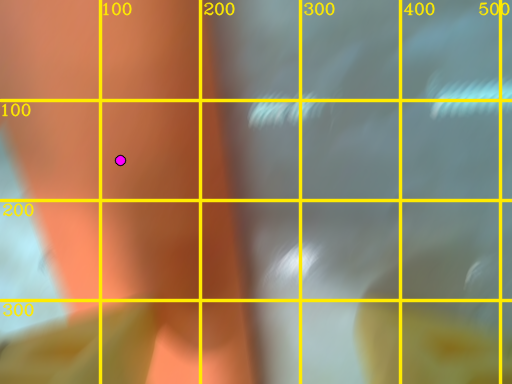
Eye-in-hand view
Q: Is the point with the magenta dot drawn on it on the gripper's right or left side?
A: left
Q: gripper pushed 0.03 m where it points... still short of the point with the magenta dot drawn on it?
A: nope
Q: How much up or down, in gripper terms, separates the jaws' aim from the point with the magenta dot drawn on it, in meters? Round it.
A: up by 0.04 m
